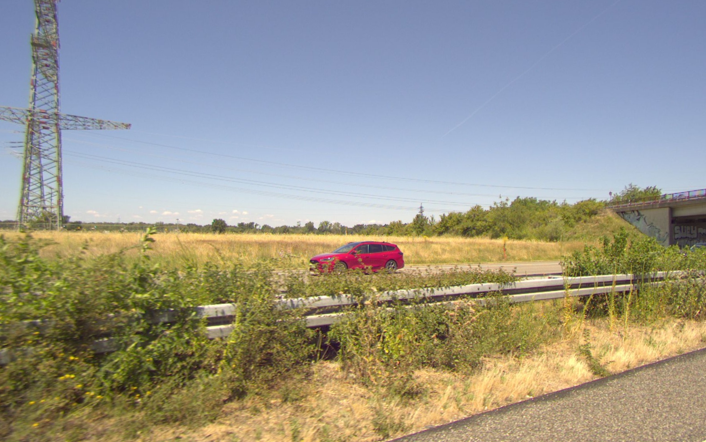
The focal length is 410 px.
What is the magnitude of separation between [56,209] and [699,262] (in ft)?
310

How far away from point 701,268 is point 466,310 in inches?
233

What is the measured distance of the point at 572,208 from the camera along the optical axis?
65.7 m

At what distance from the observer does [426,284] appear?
200 inches

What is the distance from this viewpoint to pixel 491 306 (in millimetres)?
5587

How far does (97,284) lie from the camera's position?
10.5ft

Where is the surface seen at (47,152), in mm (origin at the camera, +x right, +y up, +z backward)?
(-58623, 12545, -78040)

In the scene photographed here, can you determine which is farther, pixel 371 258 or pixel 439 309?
pixel 371 258

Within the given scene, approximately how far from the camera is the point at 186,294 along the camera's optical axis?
3.54 m

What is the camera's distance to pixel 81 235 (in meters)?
26.5

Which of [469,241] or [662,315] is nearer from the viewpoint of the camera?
[662,315]

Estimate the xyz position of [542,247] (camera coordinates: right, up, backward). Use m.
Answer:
(18.92, -2.51, -41.18)

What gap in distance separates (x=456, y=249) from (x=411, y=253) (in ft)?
54.2

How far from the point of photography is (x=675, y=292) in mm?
7638

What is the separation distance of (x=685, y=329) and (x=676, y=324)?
1.37 ft

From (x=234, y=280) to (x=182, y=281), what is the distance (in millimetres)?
470

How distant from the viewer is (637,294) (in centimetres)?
719

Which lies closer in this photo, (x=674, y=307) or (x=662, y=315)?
(x=662, y=315)

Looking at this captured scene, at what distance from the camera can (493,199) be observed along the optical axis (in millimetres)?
79432

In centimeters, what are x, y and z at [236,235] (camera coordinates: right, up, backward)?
(-917, -110, -3198)

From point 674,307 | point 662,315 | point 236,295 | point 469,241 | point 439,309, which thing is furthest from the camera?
point 469,241

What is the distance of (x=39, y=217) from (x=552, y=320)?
603 cm

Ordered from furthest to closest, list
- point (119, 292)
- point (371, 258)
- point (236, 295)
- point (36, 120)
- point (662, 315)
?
point (36, 120), point (371, 258), point (662, 315), point (236, 295), point (119, 292)
